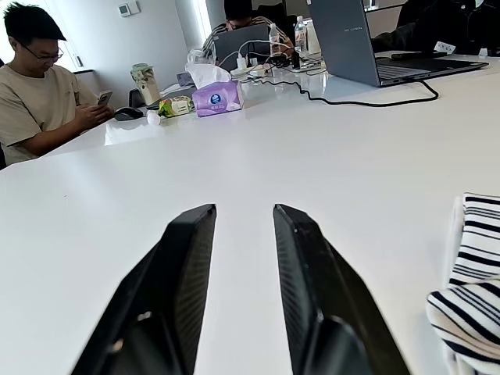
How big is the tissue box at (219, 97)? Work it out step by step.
True size ≈ 13.2 cm
Endpoints: (193, 102), (241, 93)
Size in pixels = √((241 − 193)² + (102 − 93)²) = 49 px
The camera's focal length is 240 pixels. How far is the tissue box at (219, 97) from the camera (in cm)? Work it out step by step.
Distance = focal length × true size ÷ size in pixels = 240 × 13.2 ÷ 49 = 64.7 cm
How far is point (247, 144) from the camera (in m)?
0.423
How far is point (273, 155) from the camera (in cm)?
36.2
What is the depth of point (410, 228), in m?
0.189
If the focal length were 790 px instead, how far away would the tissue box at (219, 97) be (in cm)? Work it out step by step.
Distance = focal length × true size ÷ size in pixels = 790 × 13.2 ÷ 49 = 212.8 cm
